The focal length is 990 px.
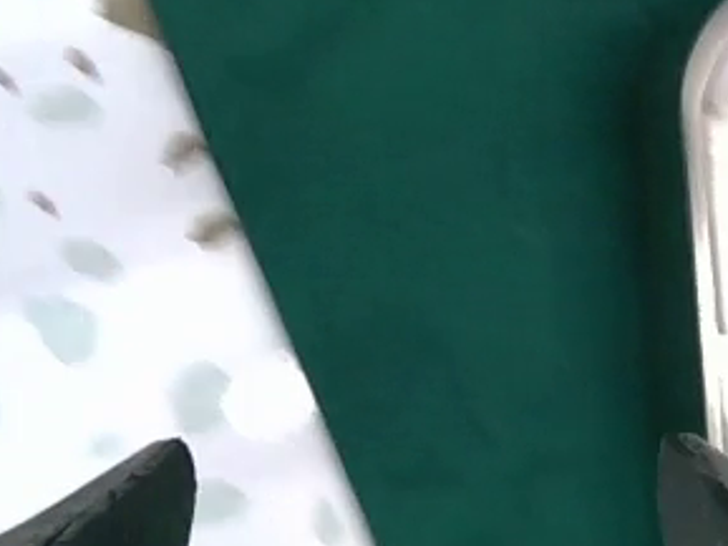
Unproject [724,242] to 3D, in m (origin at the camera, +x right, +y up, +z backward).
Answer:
(0.101, 0.008, -0.265)

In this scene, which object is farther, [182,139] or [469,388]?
[469,388]

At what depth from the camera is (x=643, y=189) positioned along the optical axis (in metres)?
0.261

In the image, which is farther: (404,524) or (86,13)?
(404,524)

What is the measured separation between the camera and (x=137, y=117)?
23.6 cm

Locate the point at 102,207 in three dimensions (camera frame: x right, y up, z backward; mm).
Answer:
(-61, 15, -239)

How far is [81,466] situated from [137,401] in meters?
0.021

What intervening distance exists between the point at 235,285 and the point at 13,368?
0.055 m

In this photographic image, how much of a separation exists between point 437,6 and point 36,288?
0.117 metres

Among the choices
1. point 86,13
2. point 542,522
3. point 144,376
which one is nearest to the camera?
point 86,13

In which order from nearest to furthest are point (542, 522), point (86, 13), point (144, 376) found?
point (86, 13) < point (144, 376) < point (542, 522)

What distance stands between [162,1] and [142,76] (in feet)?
0.059

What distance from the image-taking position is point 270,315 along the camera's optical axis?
0.827 ft

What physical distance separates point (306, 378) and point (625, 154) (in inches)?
4.06

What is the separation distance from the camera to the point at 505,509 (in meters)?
0.272

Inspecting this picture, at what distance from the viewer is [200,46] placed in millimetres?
232

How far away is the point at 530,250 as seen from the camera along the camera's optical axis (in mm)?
259

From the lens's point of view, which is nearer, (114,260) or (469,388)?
(114,260)

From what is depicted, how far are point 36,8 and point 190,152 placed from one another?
0.045m

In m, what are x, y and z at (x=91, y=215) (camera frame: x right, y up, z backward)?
(-0.063, 0.013, -0.239)

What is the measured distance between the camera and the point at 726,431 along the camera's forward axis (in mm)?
276

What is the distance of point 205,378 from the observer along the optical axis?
0.827 feet

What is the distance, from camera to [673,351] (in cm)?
27.3
